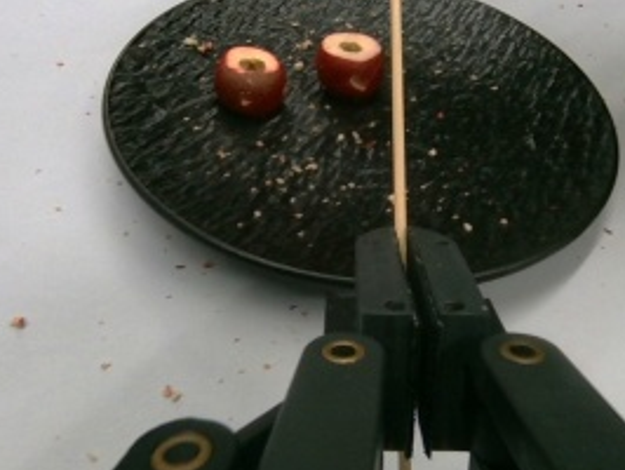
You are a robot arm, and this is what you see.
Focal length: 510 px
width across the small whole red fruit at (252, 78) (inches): 1.1
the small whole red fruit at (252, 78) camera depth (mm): 203
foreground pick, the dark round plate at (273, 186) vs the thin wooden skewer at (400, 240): thin wooden skewer
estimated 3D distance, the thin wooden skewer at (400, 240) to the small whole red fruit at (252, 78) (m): 0.126
